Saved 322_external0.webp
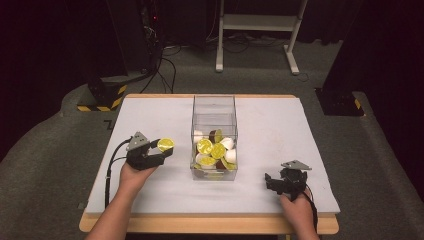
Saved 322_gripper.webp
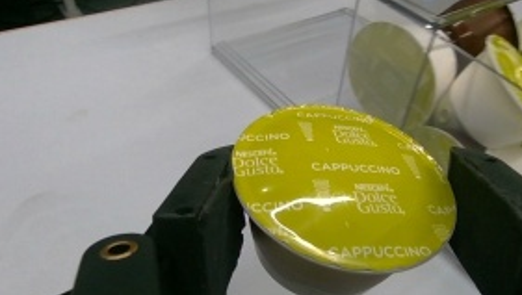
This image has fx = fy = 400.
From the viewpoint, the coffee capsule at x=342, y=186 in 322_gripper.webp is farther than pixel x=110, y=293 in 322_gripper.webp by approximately 29 millimetres.
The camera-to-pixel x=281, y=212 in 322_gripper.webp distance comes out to 82 millimetres.
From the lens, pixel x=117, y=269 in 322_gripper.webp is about 64 millimetres away.
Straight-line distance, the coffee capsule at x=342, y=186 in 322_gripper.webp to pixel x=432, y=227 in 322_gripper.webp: 21 millimetres.
